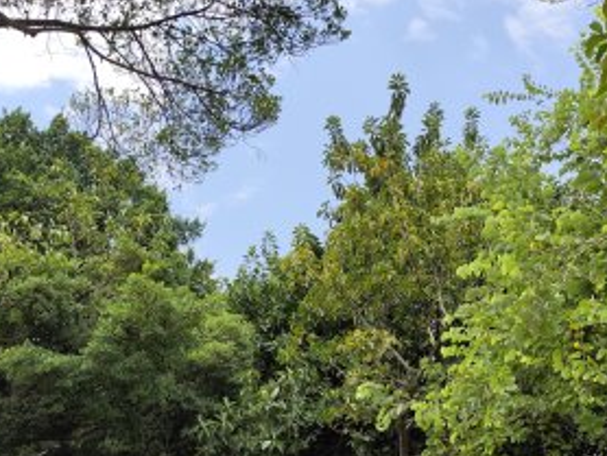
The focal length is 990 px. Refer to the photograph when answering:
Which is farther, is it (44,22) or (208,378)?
(208,378)

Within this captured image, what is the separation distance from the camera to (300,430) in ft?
69.4

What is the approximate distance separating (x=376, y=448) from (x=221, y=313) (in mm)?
4712

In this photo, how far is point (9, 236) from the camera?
21.4 metres

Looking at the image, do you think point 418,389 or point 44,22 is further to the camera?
point 418,389

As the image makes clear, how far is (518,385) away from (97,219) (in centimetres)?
1496

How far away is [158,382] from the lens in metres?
19.5

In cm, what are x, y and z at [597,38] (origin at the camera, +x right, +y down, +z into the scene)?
(125, -80, 431)

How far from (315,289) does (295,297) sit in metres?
4.94

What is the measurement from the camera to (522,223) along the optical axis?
11.0 metres

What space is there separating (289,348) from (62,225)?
7.39m

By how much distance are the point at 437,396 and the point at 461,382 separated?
3.01 ft

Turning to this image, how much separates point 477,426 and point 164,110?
18.0ft

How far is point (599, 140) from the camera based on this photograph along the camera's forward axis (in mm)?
9526

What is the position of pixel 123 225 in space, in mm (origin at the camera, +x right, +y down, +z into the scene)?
(-4311, -34, 23839)

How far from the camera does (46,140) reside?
30.0 m

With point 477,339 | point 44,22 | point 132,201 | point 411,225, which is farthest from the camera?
point 132,201

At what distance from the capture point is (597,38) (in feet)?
14.1

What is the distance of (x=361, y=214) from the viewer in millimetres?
17512

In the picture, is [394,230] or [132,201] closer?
[394,230]

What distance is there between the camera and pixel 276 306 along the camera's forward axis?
23413 millimetres

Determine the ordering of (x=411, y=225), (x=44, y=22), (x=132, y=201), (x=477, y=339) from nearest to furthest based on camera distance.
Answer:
(x=44, y=22), (x=477, y=339), (x=411, y=225), (x=132, y=201)

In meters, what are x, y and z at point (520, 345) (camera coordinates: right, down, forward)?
(2.22, 1.21, 10.04)
